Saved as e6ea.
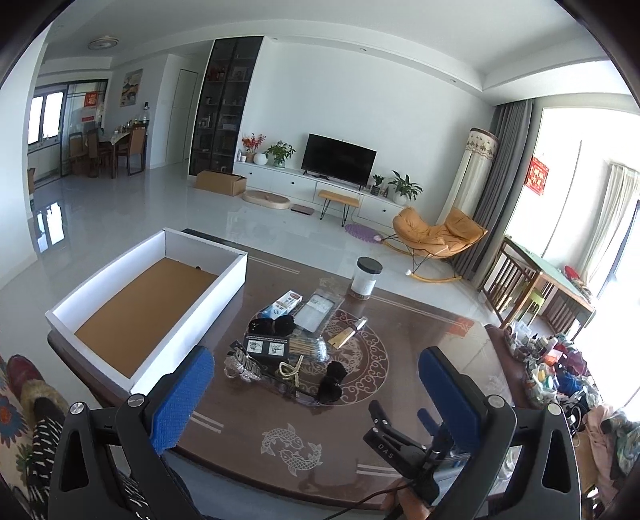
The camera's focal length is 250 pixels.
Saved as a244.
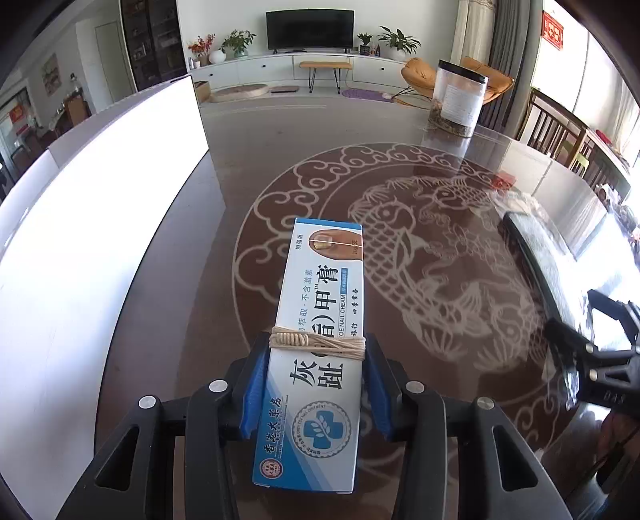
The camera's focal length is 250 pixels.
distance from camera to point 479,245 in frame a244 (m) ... 0.2
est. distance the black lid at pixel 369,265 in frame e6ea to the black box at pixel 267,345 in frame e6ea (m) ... 0.4
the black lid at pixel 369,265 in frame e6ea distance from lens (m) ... 0.8
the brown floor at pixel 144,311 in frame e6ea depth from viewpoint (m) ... 0.5
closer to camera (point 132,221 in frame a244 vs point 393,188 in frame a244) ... point 132,221 in frame a244
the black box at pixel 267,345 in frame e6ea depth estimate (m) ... 0.5
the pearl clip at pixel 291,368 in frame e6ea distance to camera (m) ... 0.5
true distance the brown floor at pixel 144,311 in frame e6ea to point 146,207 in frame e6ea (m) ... 2.6
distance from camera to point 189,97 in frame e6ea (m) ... 3.3
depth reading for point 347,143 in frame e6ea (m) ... 2.9
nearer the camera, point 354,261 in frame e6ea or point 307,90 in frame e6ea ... point 354,261 in frame e6ea
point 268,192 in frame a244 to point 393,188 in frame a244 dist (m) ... 0.1
